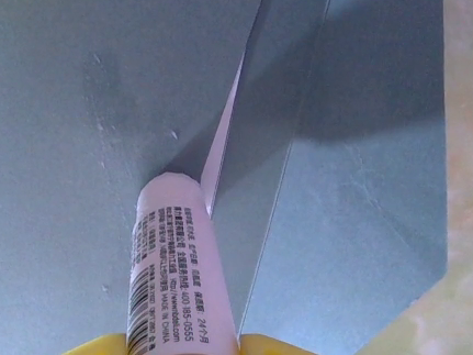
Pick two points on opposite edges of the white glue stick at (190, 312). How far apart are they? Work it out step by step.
Physical size ≈ 2.2 cm
Opposite edges: (128, 312), (231, 312)
Size in the image = 231 - 128 = 103 px
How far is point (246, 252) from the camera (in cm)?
16.0
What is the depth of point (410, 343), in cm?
17.8
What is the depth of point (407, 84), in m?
0.140
